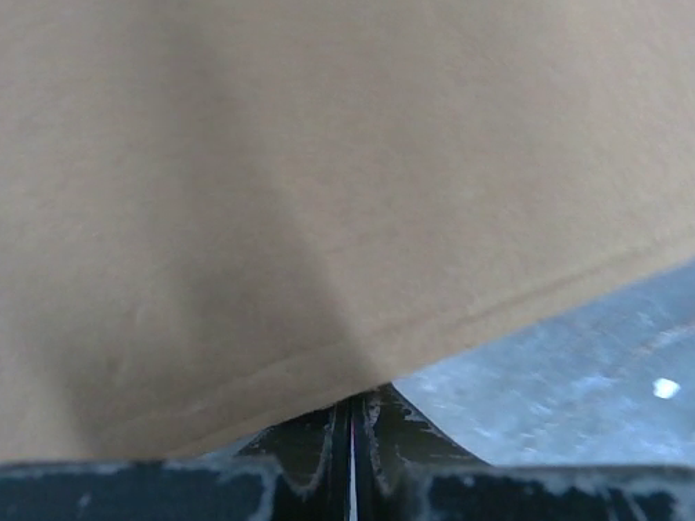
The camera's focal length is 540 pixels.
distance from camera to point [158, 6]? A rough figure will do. Roughly 5 inches
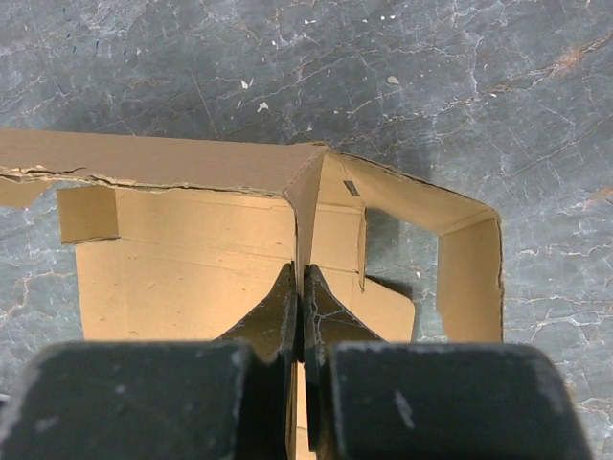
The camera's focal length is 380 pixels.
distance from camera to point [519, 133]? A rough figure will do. Roughly 11 inches
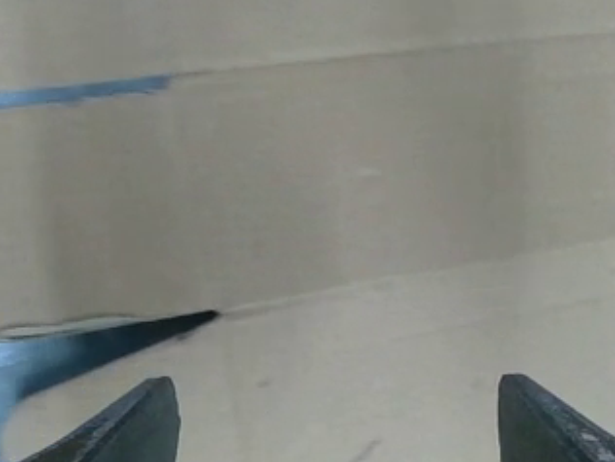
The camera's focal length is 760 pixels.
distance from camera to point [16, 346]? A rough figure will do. Roughly 8 inches
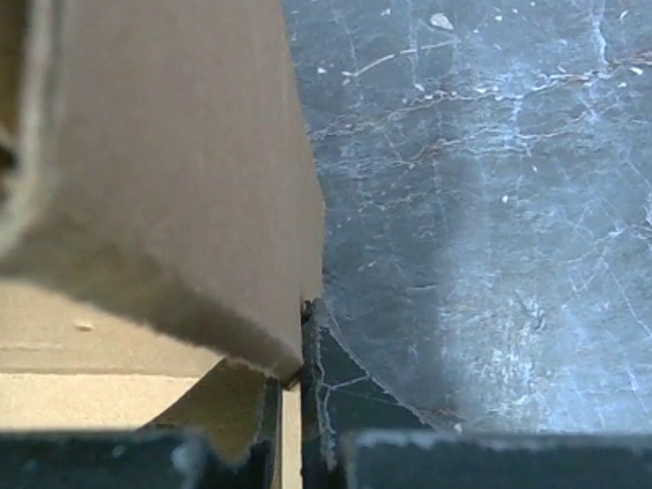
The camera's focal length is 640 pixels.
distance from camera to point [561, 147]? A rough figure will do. Roughly 10 inches
